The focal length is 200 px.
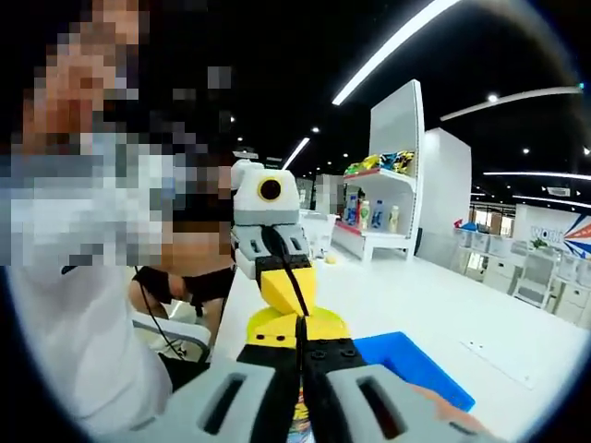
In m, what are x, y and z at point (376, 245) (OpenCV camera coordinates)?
(0.399, 0.131, 1.067)

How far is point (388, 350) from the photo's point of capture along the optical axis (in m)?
0.299

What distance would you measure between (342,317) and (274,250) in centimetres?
38.9

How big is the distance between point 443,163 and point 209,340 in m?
3.249

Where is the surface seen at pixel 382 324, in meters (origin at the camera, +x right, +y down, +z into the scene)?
(0.205, 0.275, 0.446)

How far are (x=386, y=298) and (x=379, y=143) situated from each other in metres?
1.398

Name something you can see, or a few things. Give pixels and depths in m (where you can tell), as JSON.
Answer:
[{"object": "thin colourful packet", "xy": [300, 417]}, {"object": "blue box", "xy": [420, 362], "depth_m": 0.220}, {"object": "white table", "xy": [443, 305], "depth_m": 0.528}]

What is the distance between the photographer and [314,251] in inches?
42.13

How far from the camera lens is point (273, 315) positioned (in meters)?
0.140

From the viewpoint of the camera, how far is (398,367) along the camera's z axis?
0.260m

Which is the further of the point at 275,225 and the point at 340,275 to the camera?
the point at 340,275

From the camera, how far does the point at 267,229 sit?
8.94 inches

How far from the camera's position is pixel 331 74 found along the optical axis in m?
2.138

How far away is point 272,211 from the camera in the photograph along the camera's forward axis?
22.3 cm

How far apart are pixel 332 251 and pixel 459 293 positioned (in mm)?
810

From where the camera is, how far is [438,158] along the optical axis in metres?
2.311

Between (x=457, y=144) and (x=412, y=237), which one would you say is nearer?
(x=412, y=237)

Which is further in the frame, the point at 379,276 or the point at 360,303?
the point at 379,276
